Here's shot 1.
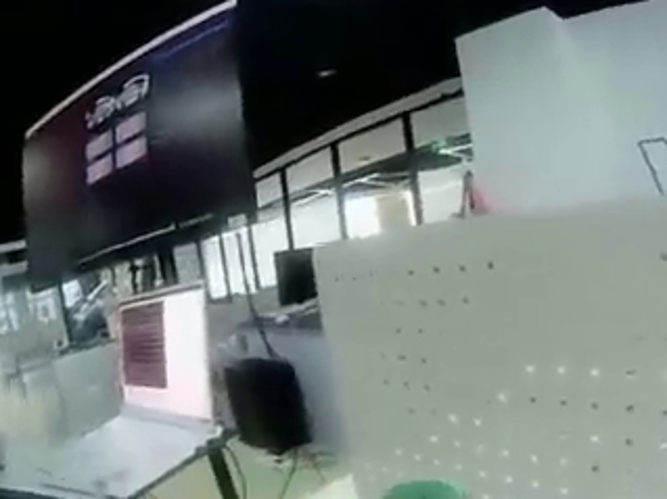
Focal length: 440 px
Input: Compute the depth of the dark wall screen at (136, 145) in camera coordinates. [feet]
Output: roughly 2.2 ft
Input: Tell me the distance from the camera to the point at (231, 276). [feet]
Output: roughly 21.2 ft
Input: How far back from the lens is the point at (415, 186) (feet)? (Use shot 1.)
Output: roughly 14.1 ft
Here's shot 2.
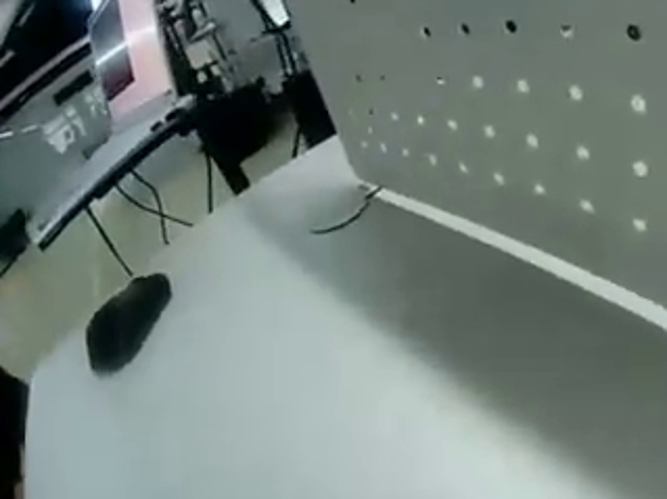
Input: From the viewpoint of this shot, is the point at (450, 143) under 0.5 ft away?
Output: nope
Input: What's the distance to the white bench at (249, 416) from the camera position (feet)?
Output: roughly 0.7 ft
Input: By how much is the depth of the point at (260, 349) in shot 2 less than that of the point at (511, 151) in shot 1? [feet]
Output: 8.0 ft
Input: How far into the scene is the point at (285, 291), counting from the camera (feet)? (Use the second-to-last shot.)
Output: roughly 10.0 ft
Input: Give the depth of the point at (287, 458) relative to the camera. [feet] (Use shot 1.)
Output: roughly 8.4 ft
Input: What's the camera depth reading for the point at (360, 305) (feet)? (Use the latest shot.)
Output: roughly 0.8 ft
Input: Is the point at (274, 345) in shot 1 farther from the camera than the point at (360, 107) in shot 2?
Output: yep
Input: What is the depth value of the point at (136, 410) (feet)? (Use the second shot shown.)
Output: roughly 0.9 ft
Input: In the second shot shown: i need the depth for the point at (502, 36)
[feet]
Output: roughly 0.5 ft
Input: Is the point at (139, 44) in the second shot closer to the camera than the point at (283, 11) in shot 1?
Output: yep
